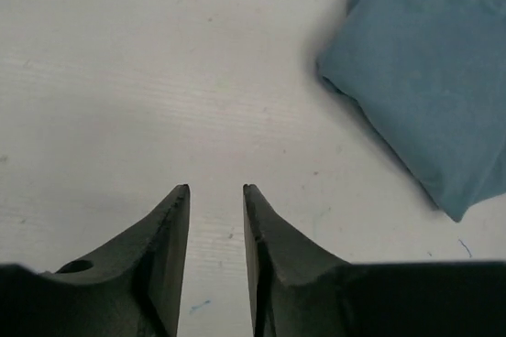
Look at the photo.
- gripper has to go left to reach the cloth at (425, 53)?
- No
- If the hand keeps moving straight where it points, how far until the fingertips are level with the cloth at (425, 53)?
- 0.155 m
